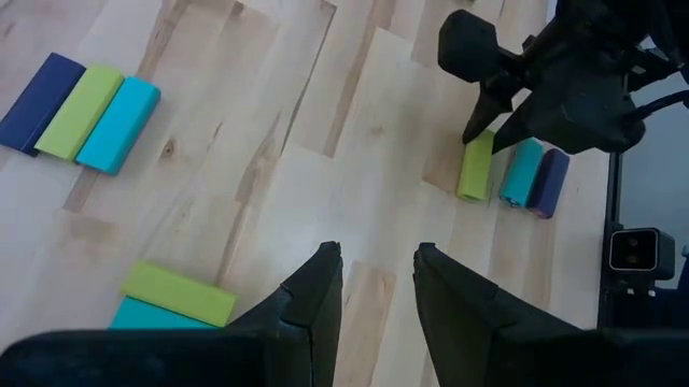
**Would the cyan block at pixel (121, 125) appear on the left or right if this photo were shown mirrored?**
right

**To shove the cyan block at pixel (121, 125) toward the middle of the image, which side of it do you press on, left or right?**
left

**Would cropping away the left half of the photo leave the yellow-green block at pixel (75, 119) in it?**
no

